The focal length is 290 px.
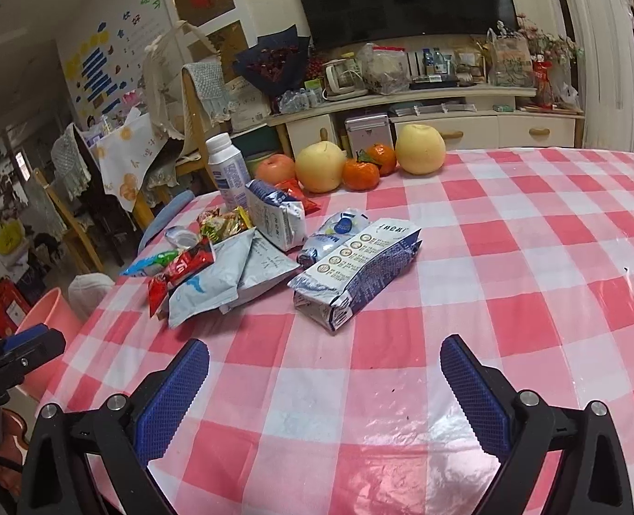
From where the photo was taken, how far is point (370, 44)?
3.648ft

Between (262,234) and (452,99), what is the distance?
4.482 feet

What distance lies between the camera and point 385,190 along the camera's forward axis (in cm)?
39.5

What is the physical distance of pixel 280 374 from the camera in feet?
0.68

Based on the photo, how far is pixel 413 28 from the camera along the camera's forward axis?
112.1 cm

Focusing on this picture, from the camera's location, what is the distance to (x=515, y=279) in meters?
0.21

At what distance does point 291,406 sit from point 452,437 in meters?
0.11

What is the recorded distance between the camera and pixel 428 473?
12.0 centimetres

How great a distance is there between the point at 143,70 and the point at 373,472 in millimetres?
1641

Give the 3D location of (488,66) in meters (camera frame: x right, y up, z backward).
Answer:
(0.909, 1.038, -1.071)

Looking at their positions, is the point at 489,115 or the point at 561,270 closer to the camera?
the point at 561,270

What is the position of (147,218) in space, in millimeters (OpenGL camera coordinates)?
(-938, 218, -1376)

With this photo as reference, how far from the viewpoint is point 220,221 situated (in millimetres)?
373

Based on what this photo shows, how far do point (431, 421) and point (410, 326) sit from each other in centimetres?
8.0

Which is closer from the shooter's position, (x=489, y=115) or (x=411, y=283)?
(x=411, y=283)

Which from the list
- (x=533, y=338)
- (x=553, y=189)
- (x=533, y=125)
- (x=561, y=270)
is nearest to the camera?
(x=533, y=338)

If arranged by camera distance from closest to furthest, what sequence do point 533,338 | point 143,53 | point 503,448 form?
point 503,448 < point 533,338 < point 143,53

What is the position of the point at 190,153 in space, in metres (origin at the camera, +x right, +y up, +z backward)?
(-0.694, 0.568, -1.382)

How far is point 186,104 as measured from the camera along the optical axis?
3.843 ft

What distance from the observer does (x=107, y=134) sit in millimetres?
1083

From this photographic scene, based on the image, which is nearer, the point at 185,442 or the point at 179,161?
the point at 185,442

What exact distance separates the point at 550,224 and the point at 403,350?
9.13 inches

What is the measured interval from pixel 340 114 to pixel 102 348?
143.3 centimetres
